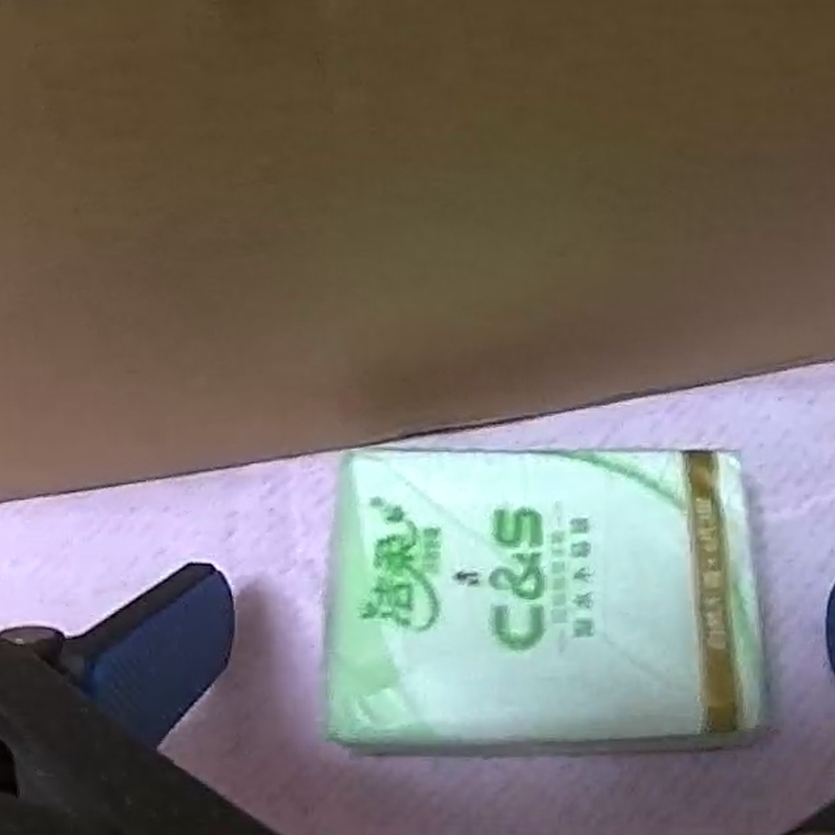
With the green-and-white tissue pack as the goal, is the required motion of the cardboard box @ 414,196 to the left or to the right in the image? right
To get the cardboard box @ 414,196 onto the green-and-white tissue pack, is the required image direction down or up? down
